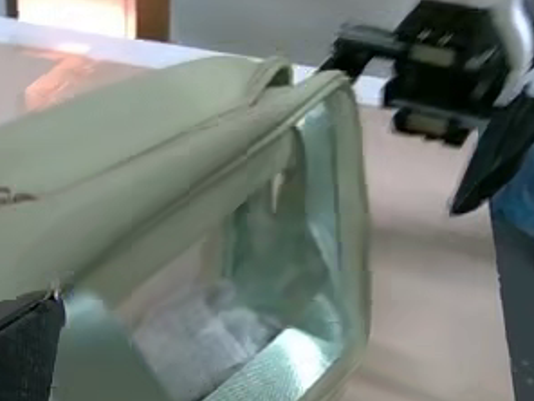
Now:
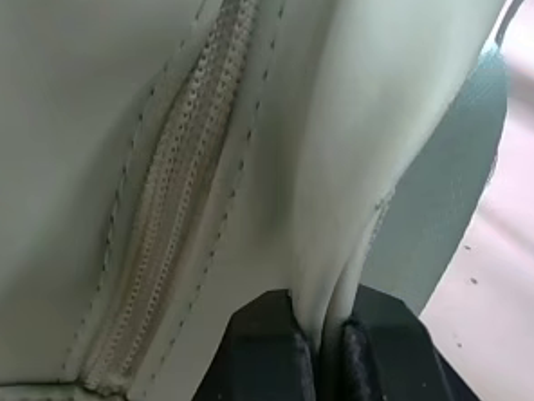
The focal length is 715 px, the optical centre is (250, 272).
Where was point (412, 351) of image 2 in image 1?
on the gripper
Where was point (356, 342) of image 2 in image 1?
on the gripper
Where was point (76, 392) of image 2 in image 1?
out of view
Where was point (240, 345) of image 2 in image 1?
on the gripper
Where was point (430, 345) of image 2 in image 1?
on the gripper
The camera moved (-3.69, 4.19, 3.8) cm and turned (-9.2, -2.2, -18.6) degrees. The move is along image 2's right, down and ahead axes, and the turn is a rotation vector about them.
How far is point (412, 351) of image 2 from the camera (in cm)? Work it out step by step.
Same point in image 1: it moves with the camera, so can't triangulate
Estimated depth ≈ 7.2 cm
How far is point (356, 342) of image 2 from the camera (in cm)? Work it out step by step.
Same point in image 1: it moves with the camera, so can't triangulate
Estimated depth ≈ 7.4 cm
